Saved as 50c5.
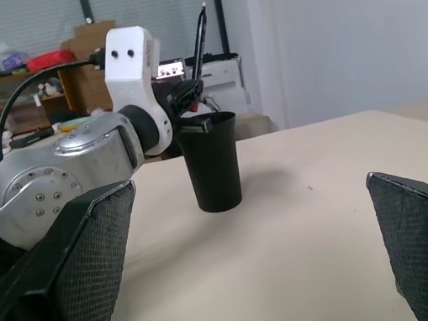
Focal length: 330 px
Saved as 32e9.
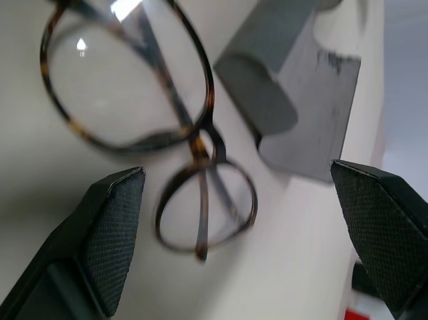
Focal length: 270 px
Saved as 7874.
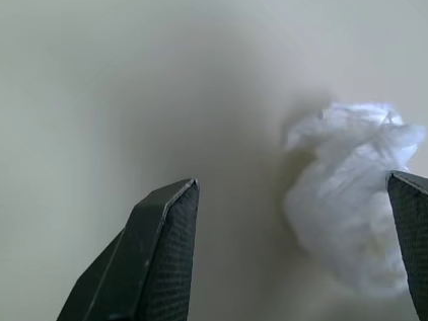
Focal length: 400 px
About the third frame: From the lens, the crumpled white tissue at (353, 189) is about 10.8 cm away.
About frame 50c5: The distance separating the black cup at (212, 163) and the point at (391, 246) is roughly 30.5 cm.
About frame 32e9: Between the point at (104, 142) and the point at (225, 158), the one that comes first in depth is the point at (104, 142).
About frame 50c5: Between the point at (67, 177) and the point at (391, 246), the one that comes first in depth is the point at (391, 246).
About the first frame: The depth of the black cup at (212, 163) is 38.8 cm.
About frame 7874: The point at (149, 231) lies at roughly 7.1 cm from the camera.
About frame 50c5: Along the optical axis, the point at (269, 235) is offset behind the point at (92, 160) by 9.5 cm.
